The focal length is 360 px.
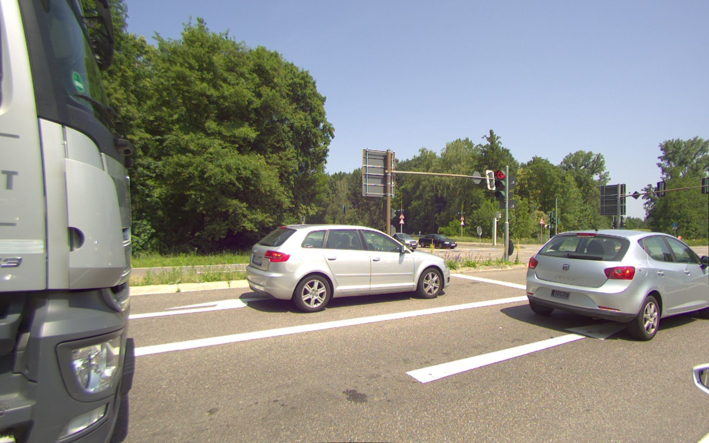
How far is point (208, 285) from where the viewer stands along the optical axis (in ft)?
25.1

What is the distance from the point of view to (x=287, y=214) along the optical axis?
30241 millimetres

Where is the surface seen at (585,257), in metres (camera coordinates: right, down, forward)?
(3.22, 0.45, 5.14)

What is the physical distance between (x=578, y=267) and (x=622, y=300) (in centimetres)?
63

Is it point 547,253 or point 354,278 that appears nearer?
point 547,253

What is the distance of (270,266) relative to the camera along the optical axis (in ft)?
19.0

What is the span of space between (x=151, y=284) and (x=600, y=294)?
7.74 m

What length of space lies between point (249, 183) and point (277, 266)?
57.3 ft

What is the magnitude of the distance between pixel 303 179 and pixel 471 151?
4995 centimetres

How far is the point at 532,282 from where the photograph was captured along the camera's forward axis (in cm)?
564

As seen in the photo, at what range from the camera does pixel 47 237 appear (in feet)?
5.11

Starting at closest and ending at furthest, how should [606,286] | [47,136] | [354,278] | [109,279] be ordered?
[47,136] < [606,286] < [354,278] < [109,279]

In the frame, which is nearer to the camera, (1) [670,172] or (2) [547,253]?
(2) [547,253]

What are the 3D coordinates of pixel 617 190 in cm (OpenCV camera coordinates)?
(2733, -338, 3811)

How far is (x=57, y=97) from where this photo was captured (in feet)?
5.09

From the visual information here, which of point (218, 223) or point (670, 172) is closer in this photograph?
point (218, 223)

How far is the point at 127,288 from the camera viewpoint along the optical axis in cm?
696

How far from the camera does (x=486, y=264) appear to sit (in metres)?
12.3

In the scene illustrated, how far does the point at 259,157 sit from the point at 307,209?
1005 centimetres

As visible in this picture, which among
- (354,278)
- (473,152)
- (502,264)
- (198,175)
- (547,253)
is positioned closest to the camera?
(547,253)

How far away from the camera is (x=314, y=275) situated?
5955 millimetres

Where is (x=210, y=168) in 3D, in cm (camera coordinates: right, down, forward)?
(-802, -294, 1985)

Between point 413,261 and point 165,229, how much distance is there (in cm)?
2113
